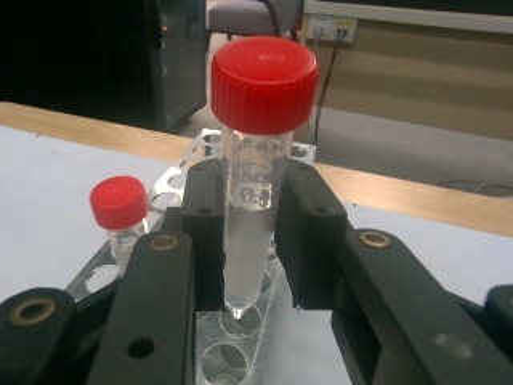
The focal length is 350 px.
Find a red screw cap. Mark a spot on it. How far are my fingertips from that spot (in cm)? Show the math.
Where the fingertips would meet: at (251, 212), depth ≈ 11.2 cm
Red screw cap: at (265, 68), depth ≈ 5.8 cm
Forward = object depth - fingertip depth = 5.8 - 11.2 = -5.4 cm
Right of the fingertips ≈ -0.2 cm
Down from the fingertips ≈ -2.7 cm
Straight-line distance = √(forward² + right² + down²) = √((-5.4)² + (-0.2)² + (-2.7)²) = 6.0 cm
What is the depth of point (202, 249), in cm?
7.4
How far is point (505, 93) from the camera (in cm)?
120.5
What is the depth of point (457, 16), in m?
1.140
